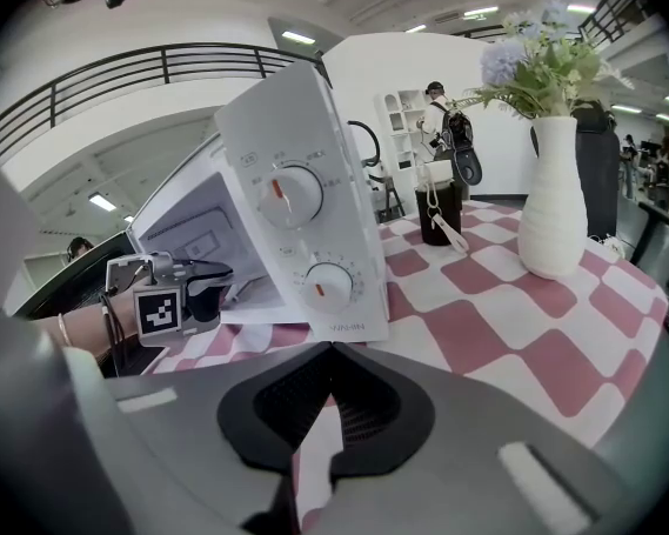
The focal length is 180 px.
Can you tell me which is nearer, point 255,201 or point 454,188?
point 255,201

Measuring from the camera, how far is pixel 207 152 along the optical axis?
0.410ft

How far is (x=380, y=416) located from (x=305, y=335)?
0.176m

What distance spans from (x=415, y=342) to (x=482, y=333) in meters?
0.071

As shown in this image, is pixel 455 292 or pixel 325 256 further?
pixel 455 292

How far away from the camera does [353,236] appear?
118mm

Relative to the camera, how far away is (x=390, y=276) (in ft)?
0.905

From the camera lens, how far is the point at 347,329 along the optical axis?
168 millimetres

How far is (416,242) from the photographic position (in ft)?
1.116

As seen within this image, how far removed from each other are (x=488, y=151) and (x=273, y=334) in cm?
308.4

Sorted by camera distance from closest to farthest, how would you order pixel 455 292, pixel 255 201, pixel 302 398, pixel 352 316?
pixel 302 398, pixel 255 201, pixel 352 316, pixel 455 292

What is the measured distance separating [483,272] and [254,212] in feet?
0.949

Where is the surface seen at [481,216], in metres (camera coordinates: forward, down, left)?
(0.338, -0.117, -0.348)

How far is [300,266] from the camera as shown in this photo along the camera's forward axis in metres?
0.138

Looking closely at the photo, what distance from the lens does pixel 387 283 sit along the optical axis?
0.864 ft

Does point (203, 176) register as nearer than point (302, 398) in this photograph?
No

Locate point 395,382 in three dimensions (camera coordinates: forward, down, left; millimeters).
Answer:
(65, 48, -25)

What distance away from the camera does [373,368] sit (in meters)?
0.077

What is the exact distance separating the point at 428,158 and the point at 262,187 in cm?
265.3

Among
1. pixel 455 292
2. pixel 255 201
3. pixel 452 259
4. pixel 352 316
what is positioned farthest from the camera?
pixel 452 259

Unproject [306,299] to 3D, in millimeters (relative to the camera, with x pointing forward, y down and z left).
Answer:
(134, 24, 22)

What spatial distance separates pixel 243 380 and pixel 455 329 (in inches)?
7.63

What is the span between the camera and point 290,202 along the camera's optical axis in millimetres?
96
